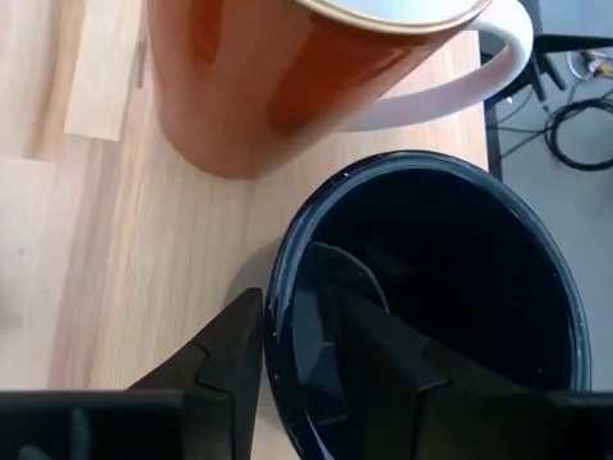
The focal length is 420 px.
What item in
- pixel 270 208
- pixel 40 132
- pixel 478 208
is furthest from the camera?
pixel 40 132

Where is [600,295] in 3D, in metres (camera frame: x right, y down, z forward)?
(1.067, 0.240, 1.610)

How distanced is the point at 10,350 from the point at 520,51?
32.5 centimetres

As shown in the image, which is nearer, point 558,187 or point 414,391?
point 414,391

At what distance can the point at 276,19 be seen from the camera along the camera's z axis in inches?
3.44

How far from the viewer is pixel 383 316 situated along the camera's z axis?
0.292ft

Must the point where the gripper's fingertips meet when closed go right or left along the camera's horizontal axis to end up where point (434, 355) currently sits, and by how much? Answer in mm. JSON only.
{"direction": "right", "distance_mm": 22}

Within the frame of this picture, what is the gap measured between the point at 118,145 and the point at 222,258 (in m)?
0.194

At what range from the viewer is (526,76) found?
2.642 ft

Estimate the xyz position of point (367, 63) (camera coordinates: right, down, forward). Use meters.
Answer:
(0.014, -0.039, 0.099)

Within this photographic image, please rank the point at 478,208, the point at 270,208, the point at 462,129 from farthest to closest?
1. the point at 462,129
2. the point at 270,208
3. the point at 478,208

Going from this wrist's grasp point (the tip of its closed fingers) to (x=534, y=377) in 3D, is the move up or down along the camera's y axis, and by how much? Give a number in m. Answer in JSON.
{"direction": "down", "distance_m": 0.026}

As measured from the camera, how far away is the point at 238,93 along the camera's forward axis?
0.117 m

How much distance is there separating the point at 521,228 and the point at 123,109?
30.5cm

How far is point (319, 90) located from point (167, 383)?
8.2 centimetres

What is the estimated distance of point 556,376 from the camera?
0.417 ft

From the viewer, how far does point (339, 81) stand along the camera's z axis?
0.106 m

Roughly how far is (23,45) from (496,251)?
362mm

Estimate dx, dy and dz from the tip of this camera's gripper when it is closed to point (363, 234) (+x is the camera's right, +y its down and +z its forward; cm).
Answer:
(2.4, -1.7, 6.6)

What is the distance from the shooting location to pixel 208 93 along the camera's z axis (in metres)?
0.124

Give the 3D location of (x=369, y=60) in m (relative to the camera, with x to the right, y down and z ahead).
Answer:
(0.014, -0.039, 0.098)

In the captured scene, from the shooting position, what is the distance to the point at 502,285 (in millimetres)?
148

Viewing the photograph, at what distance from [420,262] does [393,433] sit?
10.7 centimetres

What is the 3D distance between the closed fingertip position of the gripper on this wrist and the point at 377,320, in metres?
0.028

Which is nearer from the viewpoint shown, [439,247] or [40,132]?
[439,247]

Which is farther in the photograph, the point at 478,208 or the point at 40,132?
the point at 40,132

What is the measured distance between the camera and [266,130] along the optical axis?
0.136 m
